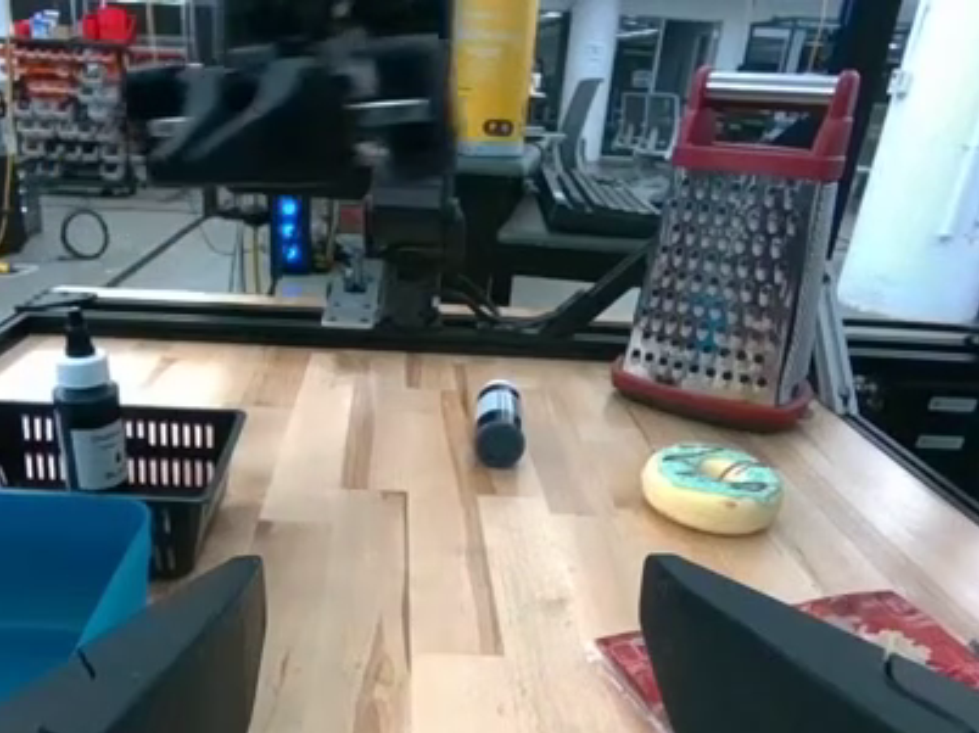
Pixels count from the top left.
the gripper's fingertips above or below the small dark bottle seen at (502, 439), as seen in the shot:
below
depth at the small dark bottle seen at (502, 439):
536 millimeters
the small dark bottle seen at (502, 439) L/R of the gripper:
right
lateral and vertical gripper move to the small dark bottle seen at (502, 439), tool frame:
67 millimeters to the right, 123 millimeters down
